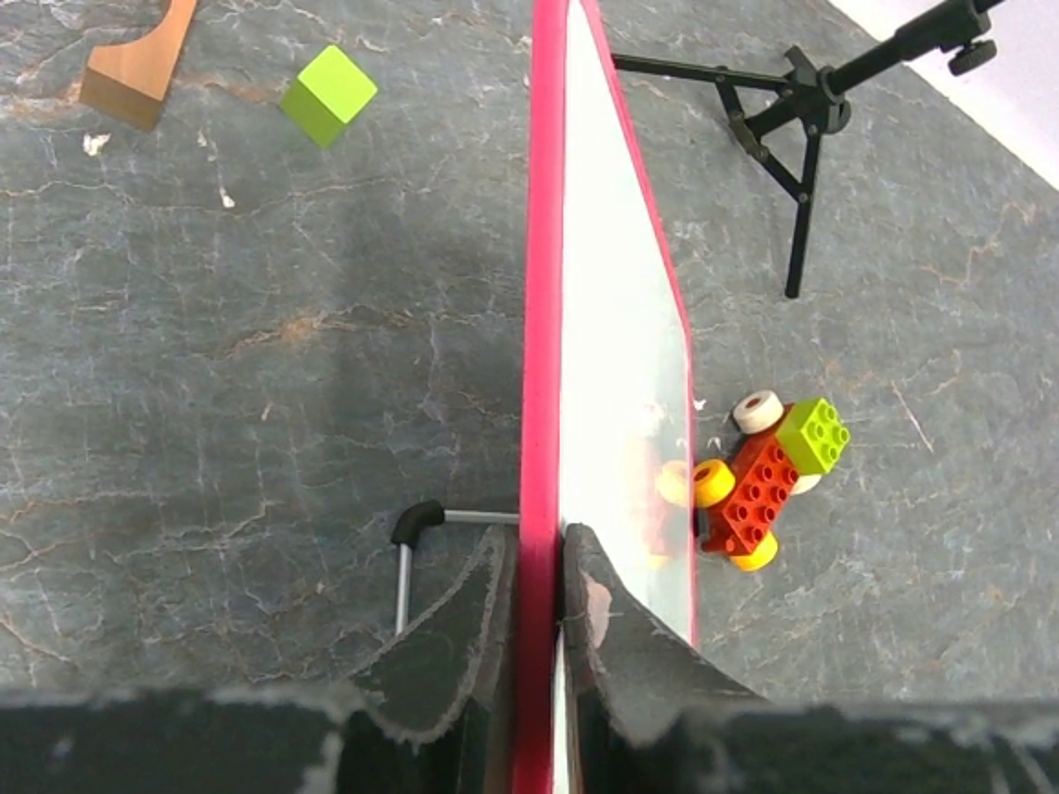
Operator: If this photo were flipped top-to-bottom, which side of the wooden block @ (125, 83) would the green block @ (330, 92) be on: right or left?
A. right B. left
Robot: A. right
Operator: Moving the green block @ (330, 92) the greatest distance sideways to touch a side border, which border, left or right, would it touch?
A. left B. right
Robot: B. right
